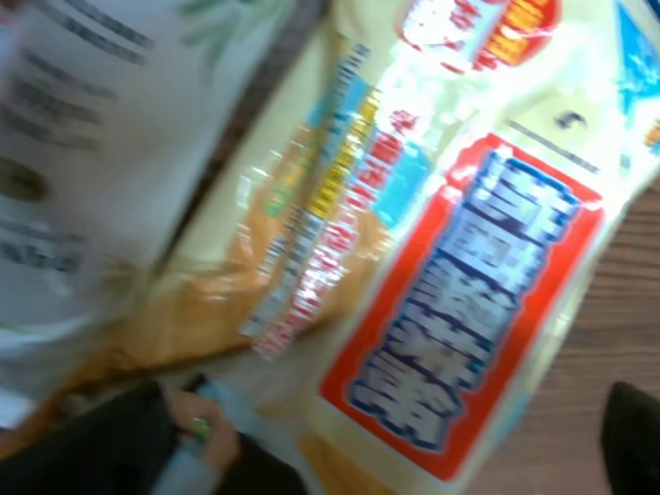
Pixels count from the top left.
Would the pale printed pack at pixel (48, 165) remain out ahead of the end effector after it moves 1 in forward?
nope
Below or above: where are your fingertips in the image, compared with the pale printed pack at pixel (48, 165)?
below
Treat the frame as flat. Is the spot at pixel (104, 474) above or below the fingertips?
below
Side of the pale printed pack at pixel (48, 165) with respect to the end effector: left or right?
left
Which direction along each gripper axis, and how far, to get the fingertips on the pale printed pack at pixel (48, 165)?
2.5 in left, then 1.9 in up, then 0.5 in forward
